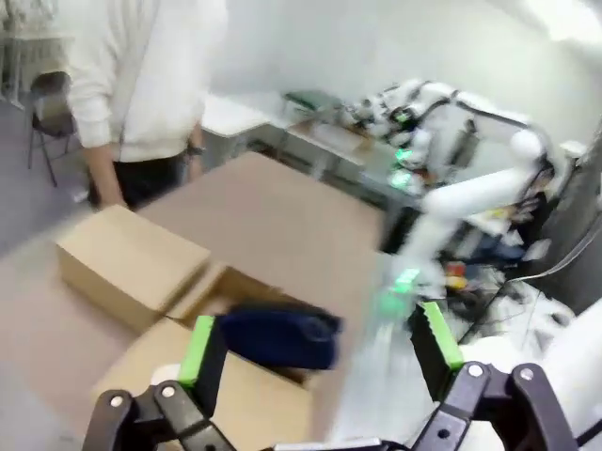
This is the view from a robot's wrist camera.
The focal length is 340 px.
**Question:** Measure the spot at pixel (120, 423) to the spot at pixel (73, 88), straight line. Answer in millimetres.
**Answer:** ~842 millimetres

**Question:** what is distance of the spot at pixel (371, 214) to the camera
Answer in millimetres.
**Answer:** ~1236 millimetres

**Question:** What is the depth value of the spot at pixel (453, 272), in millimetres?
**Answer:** ~1197 millimetres

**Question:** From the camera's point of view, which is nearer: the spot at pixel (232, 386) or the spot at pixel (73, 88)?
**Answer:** the spot at pixel (232, 386)

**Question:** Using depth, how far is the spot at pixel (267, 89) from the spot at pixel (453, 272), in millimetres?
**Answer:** ~2823 millimetres

